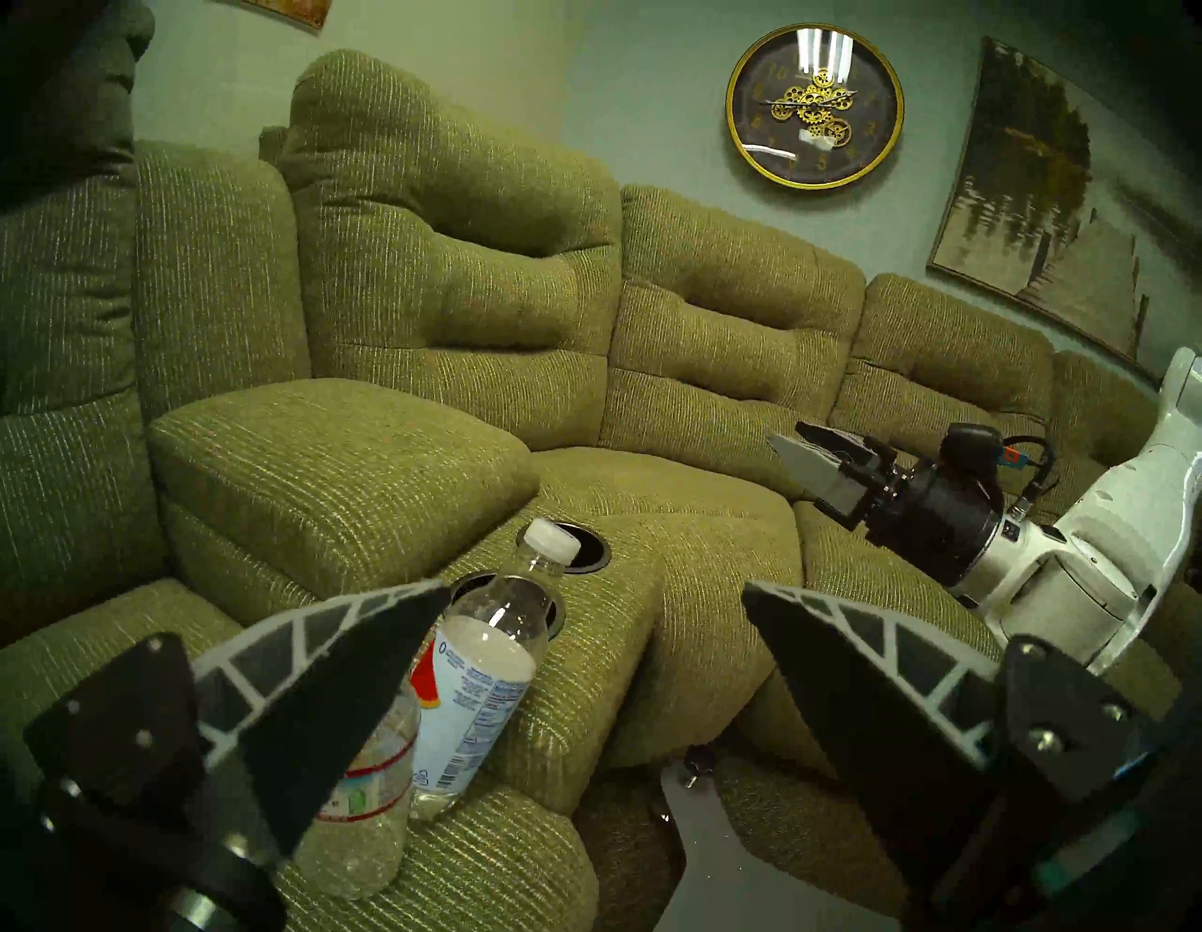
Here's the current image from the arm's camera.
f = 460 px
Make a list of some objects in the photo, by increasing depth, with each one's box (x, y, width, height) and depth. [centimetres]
1. clear plastic bottle: [411, 518, 169, 302]; 25.8 cm
2. green sofa: [0, 0, 1155, 932]; 68.8 cm
3. round wall clock: [726, 23, 178, 166]; 132.8 cm

